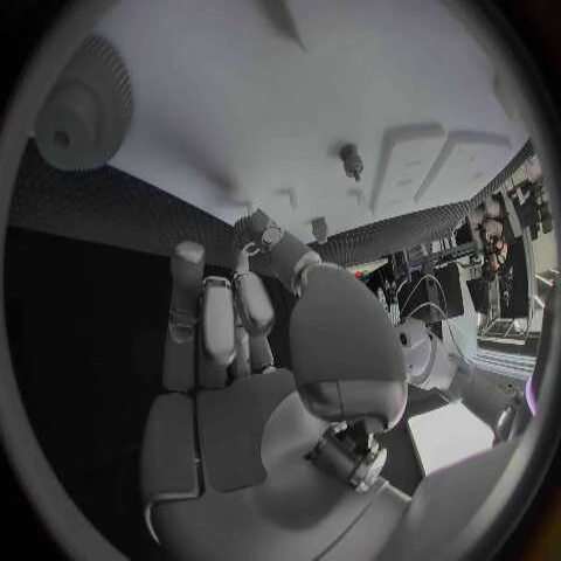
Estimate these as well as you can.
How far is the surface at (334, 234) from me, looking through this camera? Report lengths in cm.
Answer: 26.1
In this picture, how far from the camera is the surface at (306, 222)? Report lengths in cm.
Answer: 20.0
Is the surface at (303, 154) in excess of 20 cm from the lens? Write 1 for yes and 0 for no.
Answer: 0
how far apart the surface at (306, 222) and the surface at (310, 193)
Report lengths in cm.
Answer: 6.0
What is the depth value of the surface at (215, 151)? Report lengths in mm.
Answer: 81
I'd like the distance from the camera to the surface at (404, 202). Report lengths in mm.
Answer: 157
